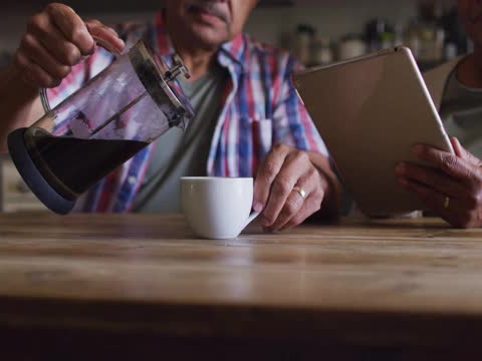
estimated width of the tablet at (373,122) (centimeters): 14.4
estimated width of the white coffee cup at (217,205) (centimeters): 8.7
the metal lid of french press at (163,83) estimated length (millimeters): 102
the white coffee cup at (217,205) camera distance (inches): 38.1
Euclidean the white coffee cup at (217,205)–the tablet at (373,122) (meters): 0.258
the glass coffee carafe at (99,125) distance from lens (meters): 0.982
